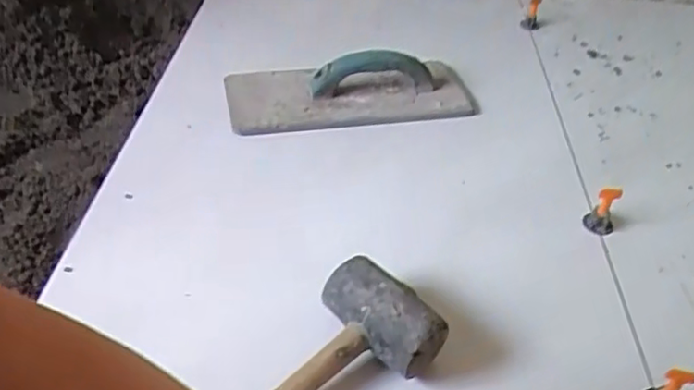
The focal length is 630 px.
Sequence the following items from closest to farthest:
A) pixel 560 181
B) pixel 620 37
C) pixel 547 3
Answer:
pixel 560 181
pixel 620 37
pixel 547 3

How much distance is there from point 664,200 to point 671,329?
0.682ft

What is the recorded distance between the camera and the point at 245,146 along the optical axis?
0.81 m

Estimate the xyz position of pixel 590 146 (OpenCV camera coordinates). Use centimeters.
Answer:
(32.8, -6.5, 84.9)

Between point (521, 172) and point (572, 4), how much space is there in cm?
60.1

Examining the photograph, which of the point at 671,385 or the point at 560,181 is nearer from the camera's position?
the point at 671,385

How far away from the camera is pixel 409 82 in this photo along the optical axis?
89.9 cm

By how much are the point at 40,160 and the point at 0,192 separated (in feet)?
0.20

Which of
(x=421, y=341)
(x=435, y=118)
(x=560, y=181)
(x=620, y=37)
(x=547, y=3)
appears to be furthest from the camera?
(x=547, y=3)

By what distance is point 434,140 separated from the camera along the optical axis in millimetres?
827

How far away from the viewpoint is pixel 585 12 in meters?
1.20

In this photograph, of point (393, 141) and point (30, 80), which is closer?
point (393, 141)

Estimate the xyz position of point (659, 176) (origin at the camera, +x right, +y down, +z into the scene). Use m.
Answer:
(0.408, -0.024, 0.822)

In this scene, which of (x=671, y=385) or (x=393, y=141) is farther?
(x=393, y=141)

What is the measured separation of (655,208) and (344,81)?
0.43m

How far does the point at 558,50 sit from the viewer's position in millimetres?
1028

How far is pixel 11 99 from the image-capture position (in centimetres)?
94.0

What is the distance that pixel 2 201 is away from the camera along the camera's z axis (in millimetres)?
751

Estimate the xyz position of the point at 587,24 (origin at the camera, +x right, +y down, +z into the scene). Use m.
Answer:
(0.434, -0.308, 1.137)

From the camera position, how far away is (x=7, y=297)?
30.3cm

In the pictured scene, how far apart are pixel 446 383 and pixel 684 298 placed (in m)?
0.29

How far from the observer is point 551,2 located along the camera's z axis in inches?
48.29

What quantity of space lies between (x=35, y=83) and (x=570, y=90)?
809 mm
